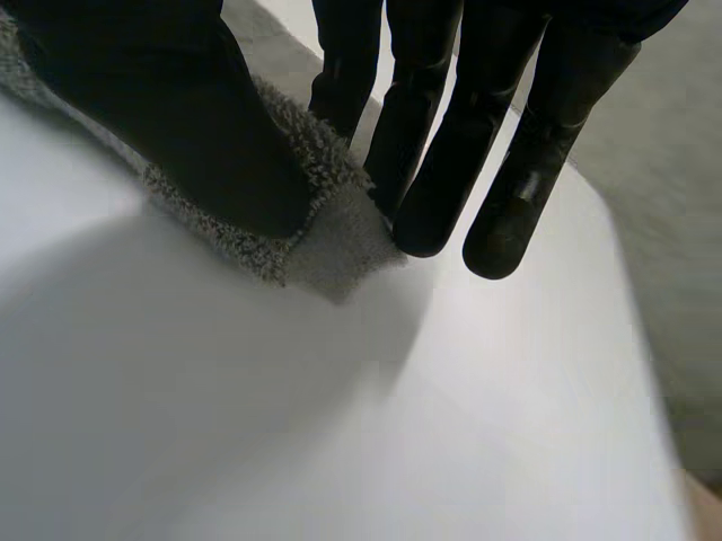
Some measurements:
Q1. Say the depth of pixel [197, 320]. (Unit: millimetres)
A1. 175mm.

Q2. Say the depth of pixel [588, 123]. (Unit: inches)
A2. 23.0in.

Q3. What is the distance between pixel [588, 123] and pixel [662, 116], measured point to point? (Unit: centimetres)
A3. 8.4cm.

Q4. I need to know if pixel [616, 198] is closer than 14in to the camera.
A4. No.

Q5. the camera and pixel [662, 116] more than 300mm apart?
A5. Yes.

